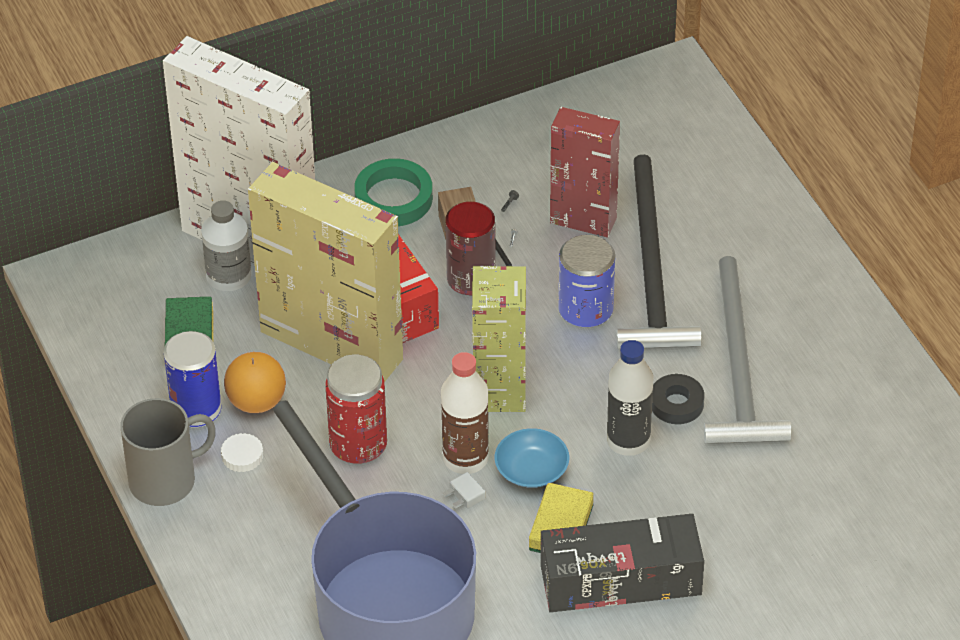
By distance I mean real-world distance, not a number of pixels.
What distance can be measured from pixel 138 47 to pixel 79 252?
162.8 cm

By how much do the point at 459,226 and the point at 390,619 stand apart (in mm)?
572

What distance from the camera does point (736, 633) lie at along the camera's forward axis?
155.44 inches

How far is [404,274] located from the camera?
4.240 m

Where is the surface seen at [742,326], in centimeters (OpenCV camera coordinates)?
(34.8, 0.9, 425.2)

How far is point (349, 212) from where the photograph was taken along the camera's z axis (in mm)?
4045

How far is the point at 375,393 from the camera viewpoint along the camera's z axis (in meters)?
4.044

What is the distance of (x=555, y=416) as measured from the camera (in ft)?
13.717

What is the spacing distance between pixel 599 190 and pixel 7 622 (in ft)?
4.432

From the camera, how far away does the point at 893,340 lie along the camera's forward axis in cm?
426.3

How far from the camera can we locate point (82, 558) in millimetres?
5003

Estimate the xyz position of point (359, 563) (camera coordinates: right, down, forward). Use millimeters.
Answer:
(-151, 305, 4019)

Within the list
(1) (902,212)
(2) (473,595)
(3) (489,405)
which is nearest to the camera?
(2) (473,595)

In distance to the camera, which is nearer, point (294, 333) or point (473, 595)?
point (473, 595)

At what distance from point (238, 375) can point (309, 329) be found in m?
0.128

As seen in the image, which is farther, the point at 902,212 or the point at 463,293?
the point at 902,212

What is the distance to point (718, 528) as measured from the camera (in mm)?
4056
